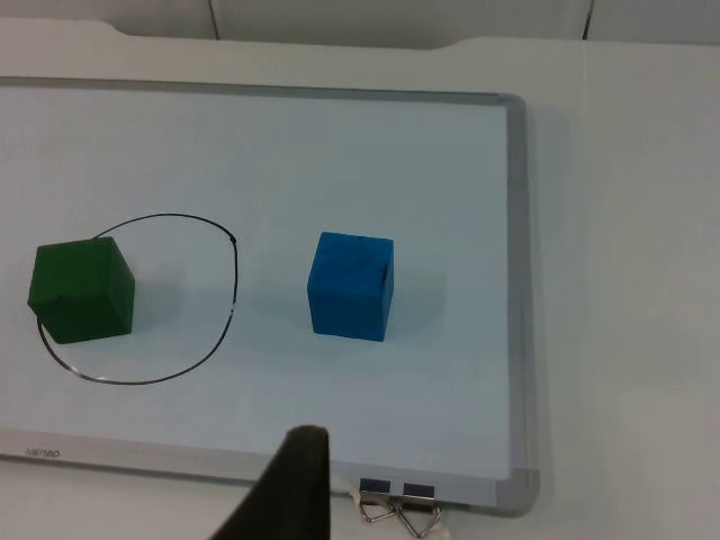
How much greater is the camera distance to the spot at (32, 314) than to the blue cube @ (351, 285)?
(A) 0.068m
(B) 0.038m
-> A
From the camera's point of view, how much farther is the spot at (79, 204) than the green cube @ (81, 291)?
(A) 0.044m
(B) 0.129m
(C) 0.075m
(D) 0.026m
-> B
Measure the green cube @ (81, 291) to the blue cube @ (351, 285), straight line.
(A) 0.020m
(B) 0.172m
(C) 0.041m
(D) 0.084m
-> B
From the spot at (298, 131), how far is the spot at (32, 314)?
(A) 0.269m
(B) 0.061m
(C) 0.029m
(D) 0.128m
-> A
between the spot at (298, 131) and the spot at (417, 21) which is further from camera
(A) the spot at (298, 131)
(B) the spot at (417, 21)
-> B
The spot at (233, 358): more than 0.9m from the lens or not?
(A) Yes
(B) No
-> B
